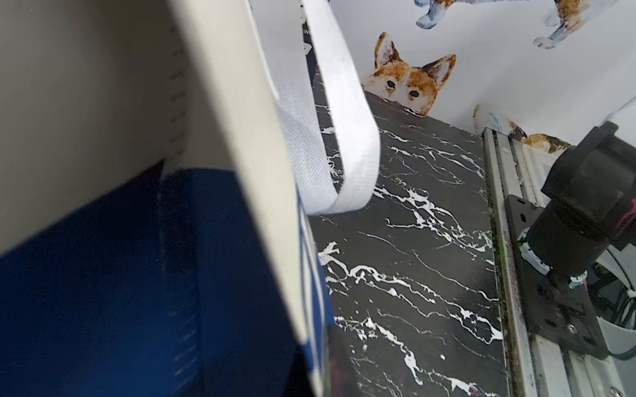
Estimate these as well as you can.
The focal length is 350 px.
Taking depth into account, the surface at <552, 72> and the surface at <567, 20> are 7.8 cm apart.
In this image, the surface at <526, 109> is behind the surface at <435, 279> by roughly 25.0 cm.
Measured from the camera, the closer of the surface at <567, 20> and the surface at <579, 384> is the surface at <579, 384>.
